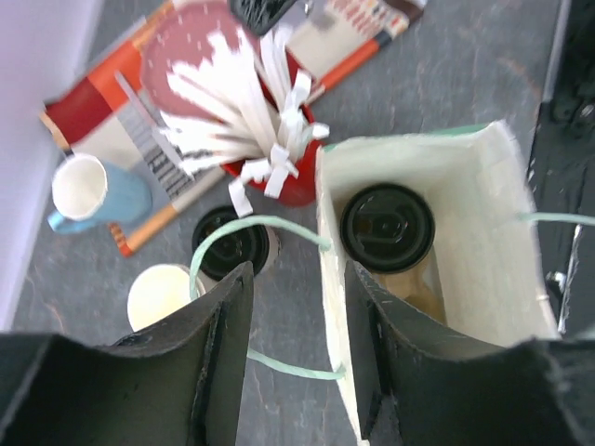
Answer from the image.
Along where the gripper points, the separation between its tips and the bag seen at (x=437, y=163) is 135 millimeters.
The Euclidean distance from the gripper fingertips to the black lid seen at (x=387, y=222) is 209 millimeters.
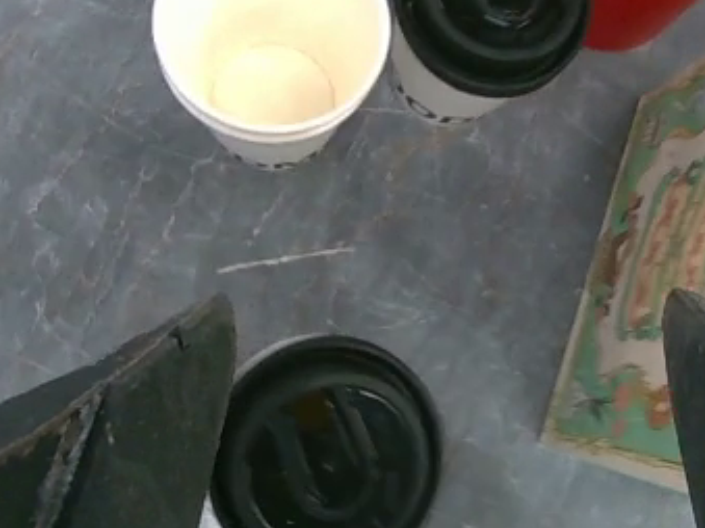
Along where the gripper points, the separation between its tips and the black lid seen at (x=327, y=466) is 34 millimeters.
